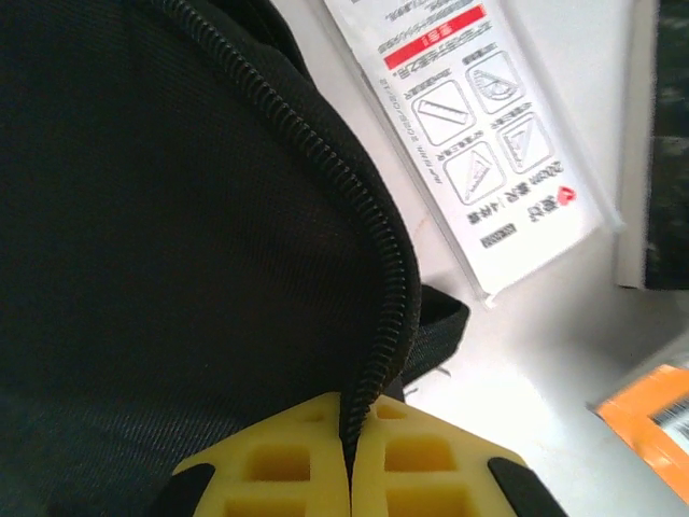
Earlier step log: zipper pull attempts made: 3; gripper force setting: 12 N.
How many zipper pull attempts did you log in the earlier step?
I logged 3 zipper pull attempts.

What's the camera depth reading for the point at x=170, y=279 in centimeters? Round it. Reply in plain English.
The point at x=170, y=279 has a depth from the camera of 14 cm.

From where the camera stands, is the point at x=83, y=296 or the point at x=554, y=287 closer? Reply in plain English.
Comparing the point at x=83, y=296 and the point at x=554, y=287, the smaller distance from the camera belongs to the point at x=83, y=296.

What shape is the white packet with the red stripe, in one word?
Rectangular

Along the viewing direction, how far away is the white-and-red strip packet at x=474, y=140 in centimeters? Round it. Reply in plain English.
Relative to the camera, the white-and-red strip packet at x=474, y=140 sits at a depth of 21 cm.

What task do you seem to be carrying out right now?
I seem to be handling a black fabric bag or pouch at its zipper, perhaps to open or close it.

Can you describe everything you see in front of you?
A large black fabric item with a curved zipper fills the left side, and the tips of my yellow gripper are at the bottom by the zipper. On the white surface to the right there is a clear-wrapped white packet with a red stripe and small drawings of measuring tools. A dark object with a pale edge and an orange-and-white item with a barcode are partly visible at the right edge.

